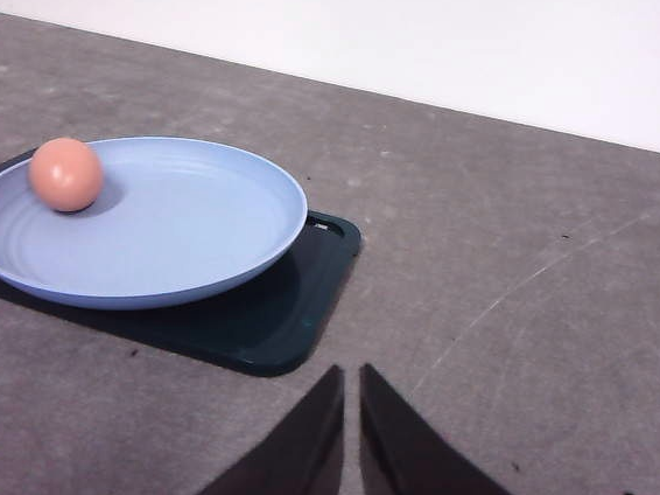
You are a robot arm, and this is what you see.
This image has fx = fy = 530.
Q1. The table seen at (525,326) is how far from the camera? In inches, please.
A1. Roughly 13.2 in.

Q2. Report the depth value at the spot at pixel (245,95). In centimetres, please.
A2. It's about 63.5 cm away.

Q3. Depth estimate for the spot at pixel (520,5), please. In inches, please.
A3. 24.8 in or so.

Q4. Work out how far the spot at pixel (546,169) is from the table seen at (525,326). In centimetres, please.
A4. It's about 29.3 cm.

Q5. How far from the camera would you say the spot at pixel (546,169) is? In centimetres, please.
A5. It's about 57.1 cm away.

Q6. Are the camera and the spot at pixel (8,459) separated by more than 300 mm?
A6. no

